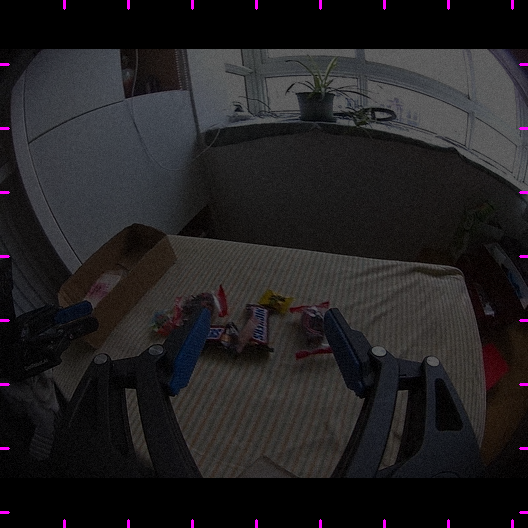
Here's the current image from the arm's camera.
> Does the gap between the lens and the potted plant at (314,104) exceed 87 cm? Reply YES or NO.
NO
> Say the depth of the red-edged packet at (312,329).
approximately 22.5 cm
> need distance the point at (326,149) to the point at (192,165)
approximately 50.9 cm
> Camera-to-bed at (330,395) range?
approximately 18.5 cm
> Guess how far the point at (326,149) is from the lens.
approximately 58.2 cm
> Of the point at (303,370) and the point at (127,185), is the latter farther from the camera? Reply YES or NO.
YES
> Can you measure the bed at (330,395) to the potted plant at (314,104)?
approximately 78.5 cm
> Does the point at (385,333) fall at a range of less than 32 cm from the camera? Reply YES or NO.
YES
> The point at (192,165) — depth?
approximately 70.9 cm
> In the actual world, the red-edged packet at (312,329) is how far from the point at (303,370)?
approximately 5.2 cm
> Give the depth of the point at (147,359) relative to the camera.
approximately 6.4 cm
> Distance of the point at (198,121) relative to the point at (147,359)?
approximately 85.6 cm
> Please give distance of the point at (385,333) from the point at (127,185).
approximately 67.7 cm
